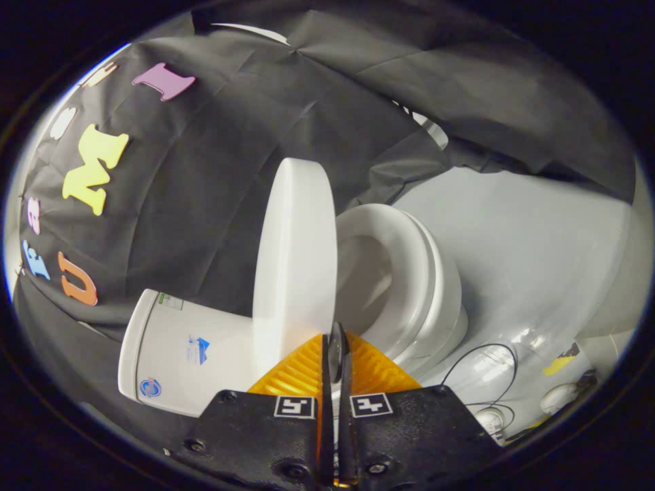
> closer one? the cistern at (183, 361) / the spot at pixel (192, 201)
That would be the cistern at (183, 361).
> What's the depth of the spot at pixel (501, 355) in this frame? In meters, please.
I'd estimate 0.336 m.
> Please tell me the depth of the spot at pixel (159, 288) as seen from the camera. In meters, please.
Estimated at 0.878 m.
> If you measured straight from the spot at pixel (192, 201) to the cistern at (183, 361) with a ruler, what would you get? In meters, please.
approx 0.754 m
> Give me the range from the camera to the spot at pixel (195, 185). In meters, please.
Depth: 0.784 m.
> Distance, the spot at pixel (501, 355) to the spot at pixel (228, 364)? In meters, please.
Looks like 0.654 m.
